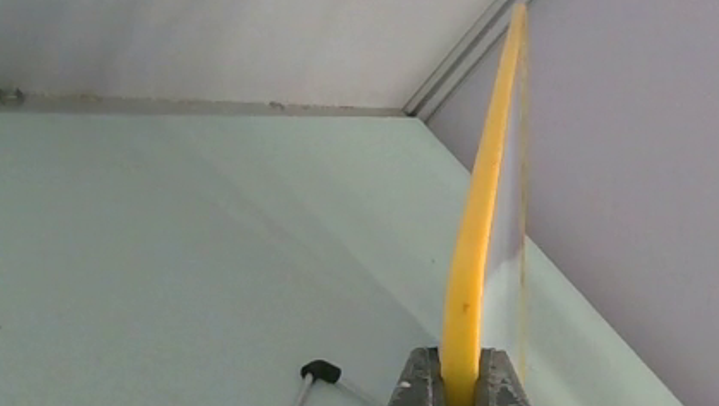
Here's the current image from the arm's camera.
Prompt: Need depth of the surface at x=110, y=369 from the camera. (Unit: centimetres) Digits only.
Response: 36.4

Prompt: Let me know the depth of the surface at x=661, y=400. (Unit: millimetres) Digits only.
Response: 767

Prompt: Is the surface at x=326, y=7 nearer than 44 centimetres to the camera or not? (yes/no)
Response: no

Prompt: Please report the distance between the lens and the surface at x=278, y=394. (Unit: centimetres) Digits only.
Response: 41.8

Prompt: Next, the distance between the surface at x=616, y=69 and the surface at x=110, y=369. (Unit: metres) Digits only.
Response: 0.672

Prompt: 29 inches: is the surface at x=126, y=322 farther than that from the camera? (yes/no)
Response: no

